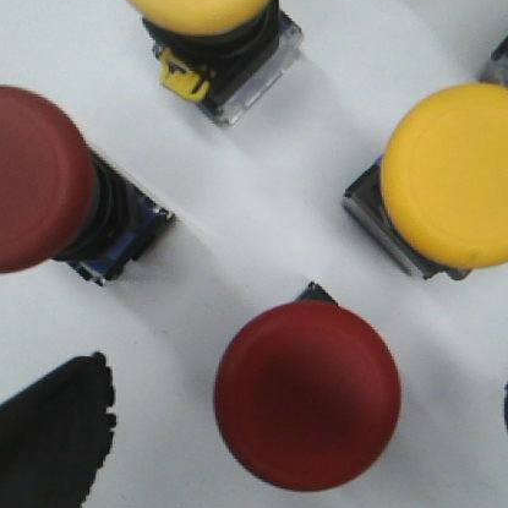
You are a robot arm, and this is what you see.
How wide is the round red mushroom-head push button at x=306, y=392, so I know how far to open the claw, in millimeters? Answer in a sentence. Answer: The estimated width of the round red mushroom-head push button at x=306, y=392 is 38 mm.
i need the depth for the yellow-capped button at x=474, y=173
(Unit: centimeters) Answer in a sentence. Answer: The distance from the camera to the yellow-capped button at x=474, y=173 is 12.4 cm.
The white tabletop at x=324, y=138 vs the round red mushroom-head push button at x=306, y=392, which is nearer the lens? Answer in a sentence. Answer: Depth-wise, of the white tabletop at x=324, y=138 and the round red mushroom-head push button at x=306, y=392, the nearer is the round red mushroom-head push button.
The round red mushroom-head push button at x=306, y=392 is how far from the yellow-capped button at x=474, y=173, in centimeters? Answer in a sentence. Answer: A straight line from the yellow-capped button at x=474, y=173 to the round red mushroom-head push button at x=306, y=392 would be 5.6 cm long.
